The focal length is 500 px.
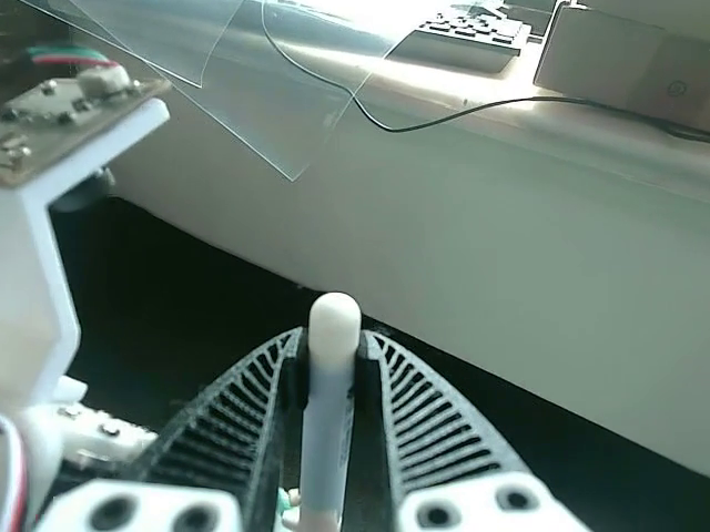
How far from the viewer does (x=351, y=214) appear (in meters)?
0.458

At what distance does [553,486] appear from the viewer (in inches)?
16.02

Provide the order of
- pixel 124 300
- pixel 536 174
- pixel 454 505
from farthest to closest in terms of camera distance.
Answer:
pixel 124 300 > pixel 536 174 > pixel 454 505

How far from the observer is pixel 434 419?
101 millimetres

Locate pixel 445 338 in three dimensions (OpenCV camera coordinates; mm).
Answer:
(75, 70, 487)

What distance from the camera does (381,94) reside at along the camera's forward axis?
384mm

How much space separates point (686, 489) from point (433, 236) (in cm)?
29.7

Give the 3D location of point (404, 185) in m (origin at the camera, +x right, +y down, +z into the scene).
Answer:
(0.030, -0.067, 0.414)

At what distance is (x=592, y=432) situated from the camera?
451 mm

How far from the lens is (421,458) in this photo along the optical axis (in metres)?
0.091

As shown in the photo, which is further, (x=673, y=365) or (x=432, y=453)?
(x=673, y=365)

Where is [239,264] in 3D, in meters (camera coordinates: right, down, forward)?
(-0.153, -0.003, 0.592)

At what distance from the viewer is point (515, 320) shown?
434mm

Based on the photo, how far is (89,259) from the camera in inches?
22.92

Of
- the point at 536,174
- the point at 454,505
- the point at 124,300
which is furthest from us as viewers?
the point at 124,300

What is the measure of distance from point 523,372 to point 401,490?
0.409 m

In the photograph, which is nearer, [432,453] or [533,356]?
[432,453]

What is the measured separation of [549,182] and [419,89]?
0.380 feet

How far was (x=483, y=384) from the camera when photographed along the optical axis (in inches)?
18.97

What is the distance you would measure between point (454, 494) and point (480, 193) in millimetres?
328

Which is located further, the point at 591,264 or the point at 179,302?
the point at 179,302

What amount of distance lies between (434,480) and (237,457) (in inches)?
1.37

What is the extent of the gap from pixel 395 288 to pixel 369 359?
1.176ft
